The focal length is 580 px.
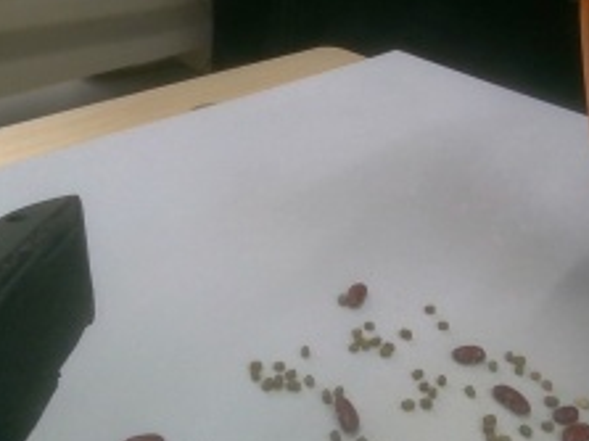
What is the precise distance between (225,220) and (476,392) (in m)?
0.173

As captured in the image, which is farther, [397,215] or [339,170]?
[339,170]

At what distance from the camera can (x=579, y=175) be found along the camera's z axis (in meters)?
0.435

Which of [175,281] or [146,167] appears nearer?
[175,281]

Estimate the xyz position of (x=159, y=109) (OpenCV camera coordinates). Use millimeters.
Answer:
(-124, -103, 522)

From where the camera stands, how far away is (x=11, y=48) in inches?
54.75

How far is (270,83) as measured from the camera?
1.944 ft

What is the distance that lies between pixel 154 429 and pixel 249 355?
5.4cm

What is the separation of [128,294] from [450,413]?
164mm

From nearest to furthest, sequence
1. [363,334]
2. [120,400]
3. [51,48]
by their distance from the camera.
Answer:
[120,400] → [363,334] → [51,48]

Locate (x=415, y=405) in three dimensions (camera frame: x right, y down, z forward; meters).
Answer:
(0.052, 0.079, 0.252)

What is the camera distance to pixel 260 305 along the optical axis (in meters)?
0.296

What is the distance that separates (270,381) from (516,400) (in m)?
0.107

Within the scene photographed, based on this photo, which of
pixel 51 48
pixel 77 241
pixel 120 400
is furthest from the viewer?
pixel 51 48

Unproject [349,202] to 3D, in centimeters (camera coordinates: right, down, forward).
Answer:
(3.7, -1.3, 38.2)

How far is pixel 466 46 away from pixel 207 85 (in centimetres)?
59.2

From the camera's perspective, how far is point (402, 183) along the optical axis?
0.406 meters

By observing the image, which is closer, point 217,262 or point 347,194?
point 217,262

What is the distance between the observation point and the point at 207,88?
1.870 feet

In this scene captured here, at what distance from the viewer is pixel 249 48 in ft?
5.282

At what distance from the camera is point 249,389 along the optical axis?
253 mm

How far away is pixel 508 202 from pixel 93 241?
0.894ft

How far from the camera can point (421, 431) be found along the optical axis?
242 mm
